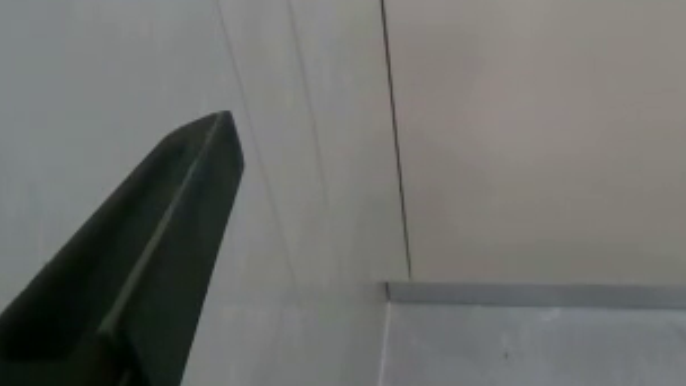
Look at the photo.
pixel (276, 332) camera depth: 391 mm.
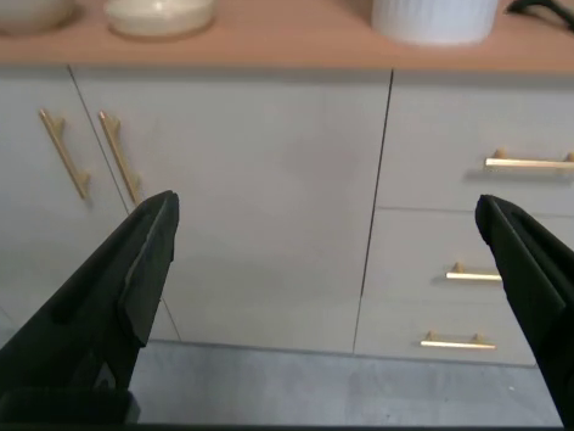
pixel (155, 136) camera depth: 533 mm.
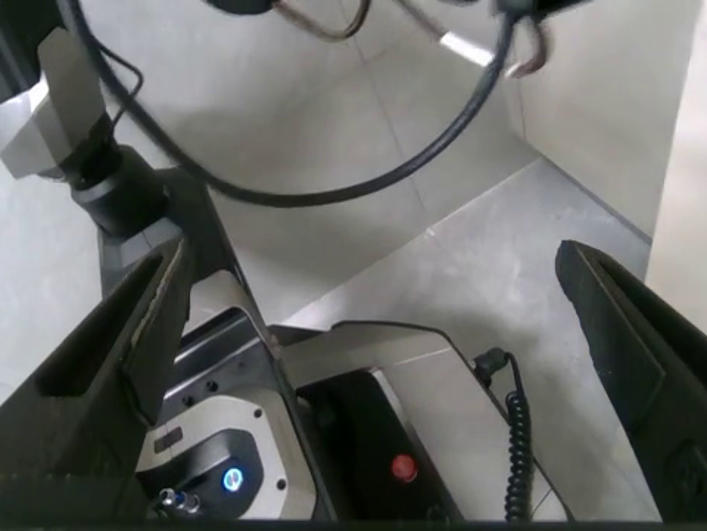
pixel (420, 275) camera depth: 968 mm.
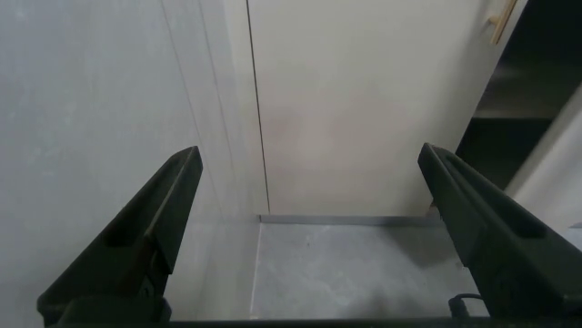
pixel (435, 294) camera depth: 712 mm.
